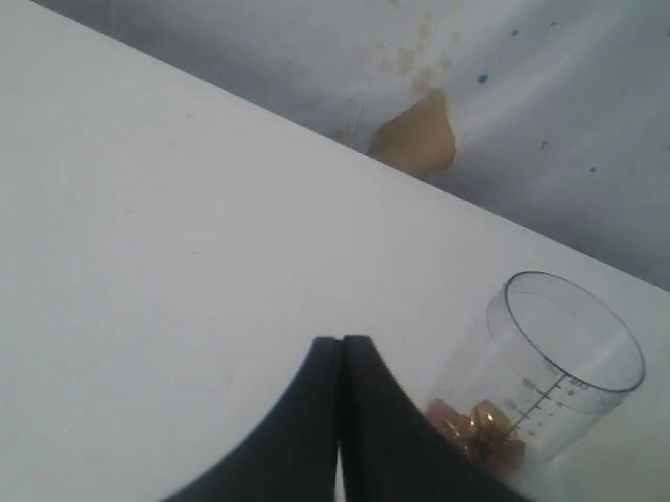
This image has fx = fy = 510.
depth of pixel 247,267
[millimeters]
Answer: Looks like 457 millimeters.
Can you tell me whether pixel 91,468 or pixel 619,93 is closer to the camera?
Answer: That would be pixel 91,468.
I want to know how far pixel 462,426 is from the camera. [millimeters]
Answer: 315 millimeters or so.
